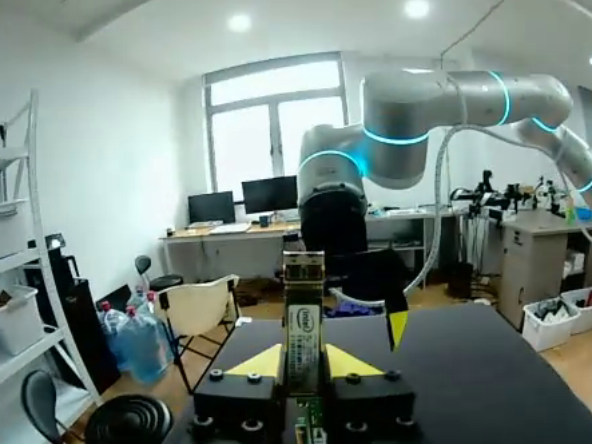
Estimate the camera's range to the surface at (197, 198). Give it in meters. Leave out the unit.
3.2
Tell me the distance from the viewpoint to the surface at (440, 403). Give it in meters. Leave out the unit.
0.3
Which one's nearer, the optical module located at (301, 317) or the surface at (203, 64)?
optical module located at (301, 317)
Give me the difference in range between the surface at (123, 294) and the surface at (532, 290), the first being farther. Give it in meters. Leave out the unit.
0.6
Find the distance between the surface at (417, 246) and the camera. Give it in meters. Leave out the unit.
2.5
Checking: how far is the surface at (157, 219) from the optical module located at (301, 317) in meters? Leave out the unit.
3.0
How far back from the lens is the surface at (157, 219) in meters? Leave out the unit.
2.7
